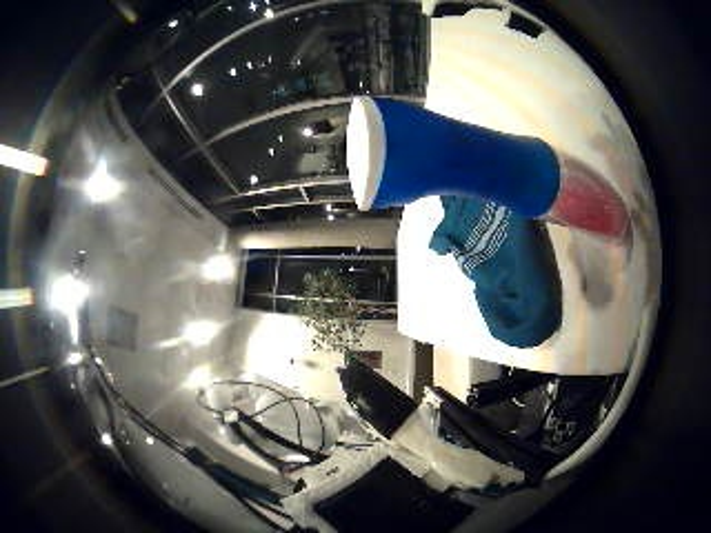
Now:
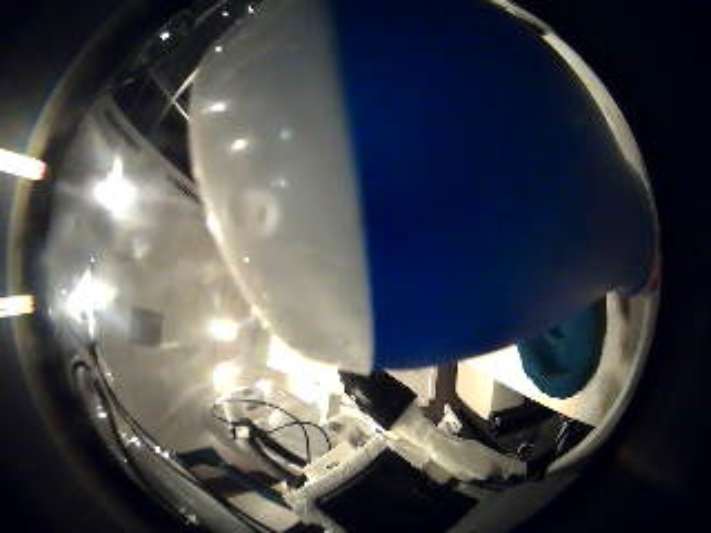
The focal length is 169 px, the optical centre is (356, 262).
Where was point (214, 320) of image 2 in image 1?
[189, 324]
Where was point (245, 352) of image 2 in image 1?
[221, 357]
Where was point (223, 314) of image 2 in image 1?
[198, 317]
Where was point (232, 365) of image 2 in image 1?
[208, 371]
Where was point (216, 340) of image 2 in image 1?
[192, 345]
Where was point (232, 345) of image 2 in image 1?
[207, 350]
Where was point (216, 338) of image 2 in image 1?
[192, 342]
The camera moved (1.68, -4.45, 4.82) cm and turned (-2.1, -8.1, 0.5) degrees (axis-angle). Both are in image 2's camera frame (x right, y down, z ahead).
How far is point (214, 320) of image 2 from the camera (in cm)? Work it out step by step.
Same point in image 1: (189, 324)
Lens distortion: too large to triangulate
Depth by eye ≈ 224.1 cm
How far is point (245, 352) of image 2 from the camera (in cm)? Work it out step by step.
Same point in image 1: (221, 357)
Lens distortion: too large to triangulate
Depth by eye ≈ 272.9 cm
